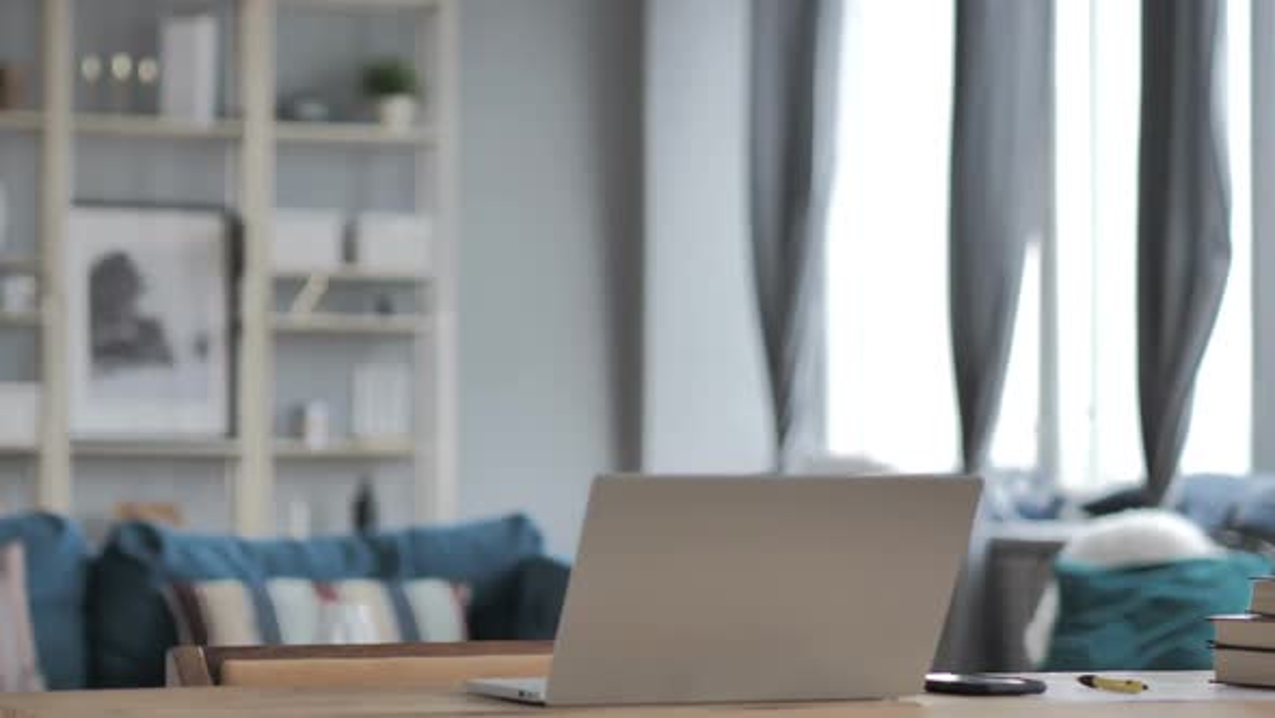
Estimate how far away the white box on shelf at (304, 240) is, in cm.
755.1
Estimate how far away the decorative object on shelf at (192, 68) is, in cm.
745.7
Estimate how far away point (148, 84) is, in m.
7.580
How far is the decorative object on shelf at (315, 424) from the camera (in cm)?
757.4
